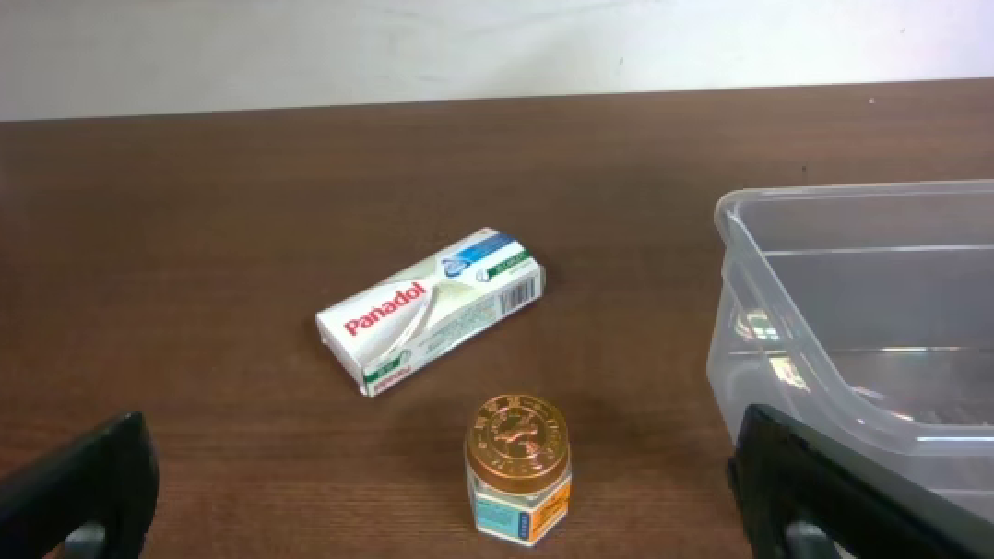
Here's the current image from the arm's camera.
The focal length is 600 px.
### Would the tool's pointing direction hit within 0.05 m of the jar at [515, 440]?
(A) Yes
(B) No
B

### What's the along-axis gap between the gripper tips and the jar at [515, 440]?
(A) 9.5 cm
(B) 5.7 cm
A

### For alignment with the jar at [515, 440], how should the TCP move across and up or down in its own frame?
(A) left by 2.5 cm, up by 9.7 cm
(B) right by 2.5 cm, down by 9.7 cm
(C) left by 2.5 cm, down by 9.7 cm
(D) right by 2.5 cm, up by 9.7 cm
B

